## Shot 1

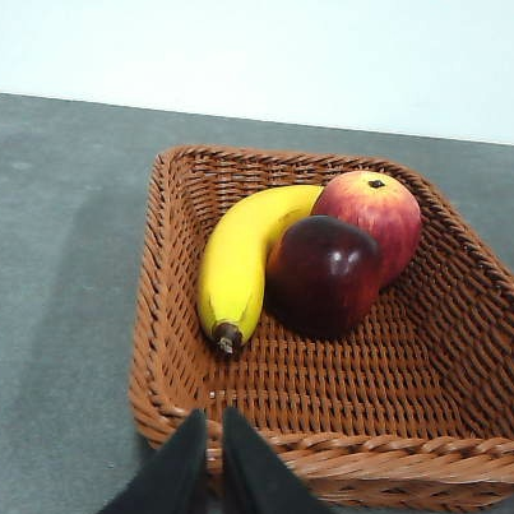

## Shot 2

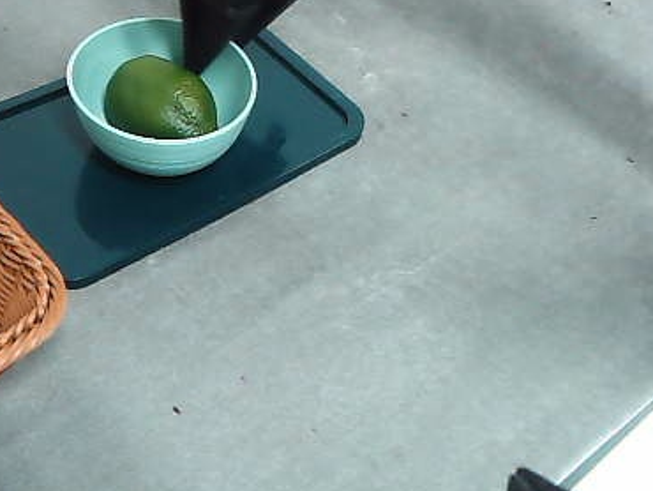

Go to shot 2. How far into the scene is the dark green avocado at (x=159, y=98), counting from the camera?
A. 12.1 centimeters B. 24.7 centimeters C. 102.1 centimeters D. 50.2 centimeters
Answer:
D
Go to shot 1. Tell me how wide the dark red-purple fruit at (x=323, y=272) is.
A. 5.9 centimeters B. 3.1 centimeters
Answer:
A
